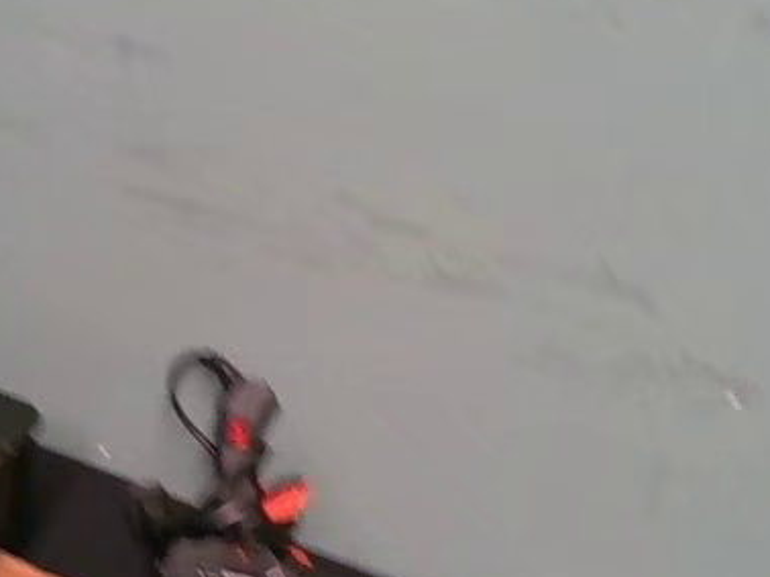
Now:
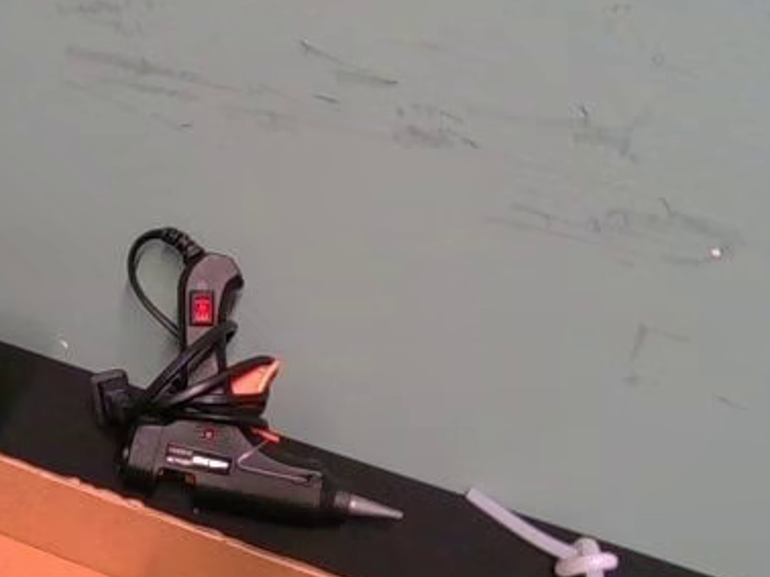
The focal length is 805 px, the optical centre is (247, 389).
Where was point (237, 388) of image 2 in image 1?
[270, 508]
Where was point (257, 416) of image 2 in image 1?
[288, 536]
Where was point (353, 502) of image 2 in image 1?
out of view
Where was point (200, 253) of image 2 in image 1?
[238, 378]
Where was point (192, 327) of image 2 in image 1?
[228, 446]
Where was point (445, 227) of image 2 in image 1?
[471, 364]
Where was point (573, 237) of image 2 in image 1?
[594, 379]
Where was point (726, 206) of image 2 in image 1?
[740, 358]
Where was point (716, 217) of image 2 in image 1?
[731, 367]
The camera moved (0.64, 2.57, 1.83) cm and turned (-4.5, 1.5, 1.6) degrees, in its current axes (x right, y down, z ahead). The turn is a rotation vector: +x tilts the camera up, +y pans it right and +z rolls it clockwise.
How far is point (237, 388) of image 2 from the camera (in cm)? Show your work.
Same point in image 1: (270, 508)
Lens distortion: small
With the camera's turn undone = (270, 508) rotated by (4.5, -1.5, -1.6) degrees = (251, 444)
Disparity in y = 444 - 388 = 56 px
Pixels from centre = 444 - 389 = 55 px
Depth = (focal length * move down - pixels from centre * move ahead) / disparity = (805 * 2.57 - 55 * 1.83) / 56 = (2068.85 - 100.65) / 56 = 1968.2 / 56 = 35.1 cm
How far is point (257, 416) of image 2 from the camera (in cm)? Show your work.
Same point in image 1: (288, 536)
Lens distortion: small
With the camera's turn undone = (288, 536) rotated by (4.5, -1.5, -1.6) degrees = (270, 470)
Disparity in y = 470 - 416 = 54 px
Pixels from centre = 470 - 389 = 81 px
Depth = (focal length * move down - pixels from centre * move ahead) / disparity = (805 * 2.57 - 81 * 1.83) / 54 = (2068.85 - 148.23) / 54 = 1920.62 / 54 = 35.6 cm
